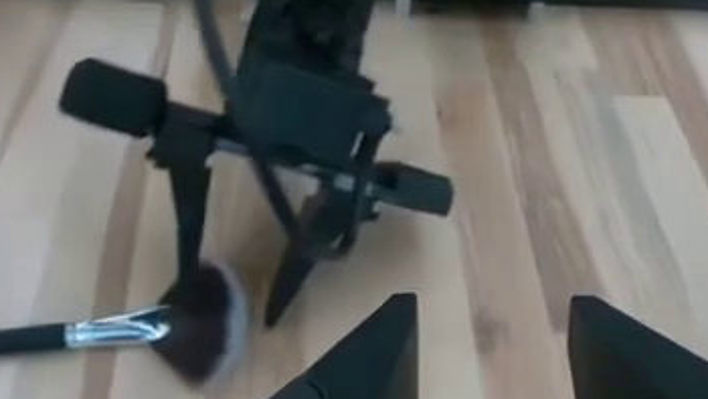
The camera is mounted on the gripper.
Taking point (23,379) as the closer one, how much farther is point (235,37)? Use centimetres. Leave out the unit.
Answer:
15.3
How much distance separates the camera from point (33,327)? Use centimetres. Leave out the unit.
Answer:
32.8
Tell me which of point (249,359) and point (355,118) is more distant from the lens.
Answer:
point (249,359)
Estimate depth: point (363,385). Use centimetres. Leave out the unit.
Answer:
7.3
